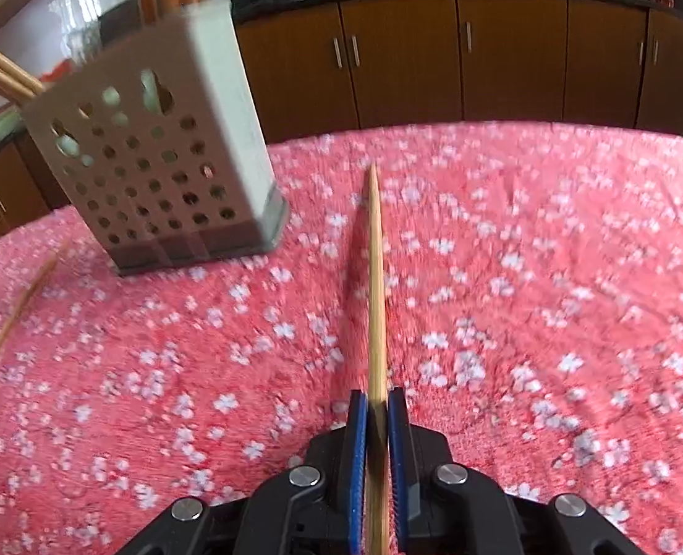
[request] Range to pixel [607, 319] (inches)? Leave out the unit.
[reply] 5.7
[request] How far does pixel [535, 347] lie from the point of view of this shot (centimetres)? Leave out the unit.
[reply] 14.4
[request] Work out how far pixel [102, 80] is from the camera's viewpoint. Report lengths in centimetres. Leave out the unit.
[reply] 14.3
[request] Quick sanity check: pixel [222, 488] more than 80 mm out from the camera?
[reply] Yes
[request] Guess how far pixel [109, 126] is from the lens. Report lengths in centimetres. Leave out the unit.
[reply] 16.4
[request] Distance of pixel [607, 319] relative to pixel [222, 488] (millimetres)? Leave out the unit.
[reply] 182
